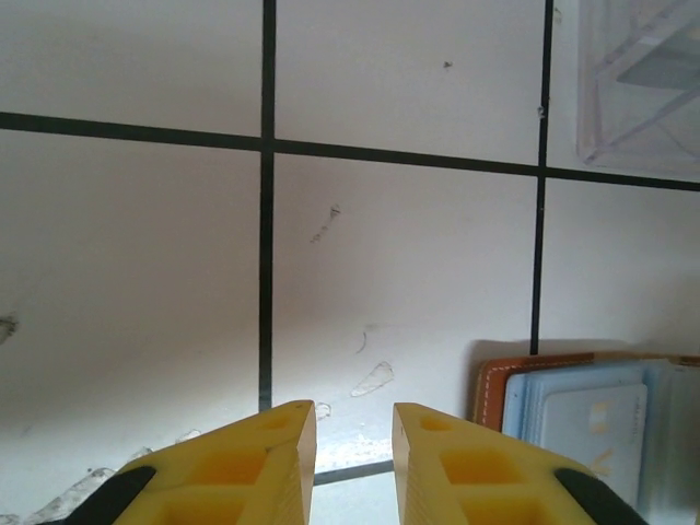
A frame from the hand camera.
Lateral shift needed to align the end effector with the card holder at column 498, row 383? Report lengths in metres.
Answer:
right: 0.049 metres
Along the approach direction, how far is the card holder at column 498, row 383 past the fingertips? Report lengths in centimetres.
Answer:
4.5 centimetres
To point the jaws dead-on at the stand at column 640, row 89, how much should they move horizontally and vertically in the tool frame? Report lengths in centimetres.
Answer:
right: 11.4 centimetres; up: 5.9 centimetres
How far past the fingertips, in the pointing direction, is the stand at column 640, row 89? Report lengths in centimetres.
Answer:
11.6 centimetres
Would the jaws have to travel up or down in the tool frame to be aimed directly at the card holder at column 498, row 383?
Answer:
down
